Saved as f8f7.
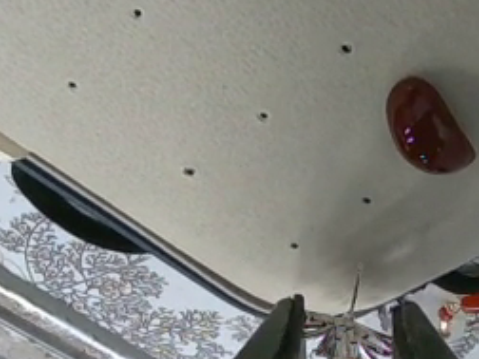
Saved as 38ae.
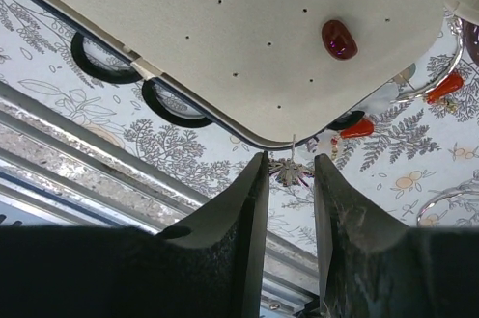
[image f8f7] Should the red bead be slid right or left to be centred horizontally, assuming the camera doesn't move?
left
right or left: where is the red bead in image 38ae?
right
